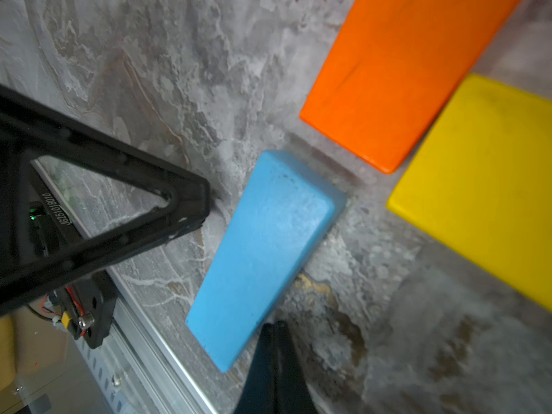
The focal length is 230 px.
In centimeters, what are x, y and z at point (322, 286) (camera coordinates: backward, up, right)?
(-8.4, -2.7, 1.7)

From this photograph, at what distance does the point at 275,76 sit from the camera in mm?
80

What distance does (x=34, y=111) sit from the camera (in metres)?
0.064

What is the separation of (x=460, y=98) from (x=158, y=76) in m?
0.120

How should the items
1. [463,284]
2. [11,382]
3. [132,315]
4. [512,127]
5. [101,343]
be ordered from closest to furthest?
[512,127] → [463,284] → [132,315] → [101,343] → [11,382]

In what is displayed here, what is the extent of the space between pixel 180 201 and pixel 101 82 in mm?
106

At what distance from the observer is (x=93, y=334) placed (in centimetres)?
18.3

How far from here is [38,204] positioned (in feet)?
0.633

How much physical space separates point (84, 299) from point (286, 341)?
180 millimetres

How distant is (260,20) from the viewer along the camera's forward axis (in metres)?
0.079

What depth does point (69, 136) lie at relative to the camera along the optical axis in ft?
0.233

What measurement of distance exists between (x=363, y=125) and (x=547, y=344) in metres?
0.066

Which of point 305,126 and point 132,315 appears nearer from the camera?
point 305,126

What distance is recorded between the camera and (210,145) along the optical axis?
0.100 meters

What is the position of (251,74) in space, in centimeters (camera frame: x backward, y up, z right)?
(-8.4, 4.5, -0.9)

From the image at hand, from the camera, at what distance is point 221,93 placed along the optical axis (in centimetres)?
9.3

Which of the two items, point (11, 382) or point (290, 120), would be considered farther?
point (11, 382)

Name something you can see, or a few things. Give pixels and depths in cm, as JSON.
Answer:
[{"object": "yellow block", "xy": [518, 201], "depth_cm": 4.3}]
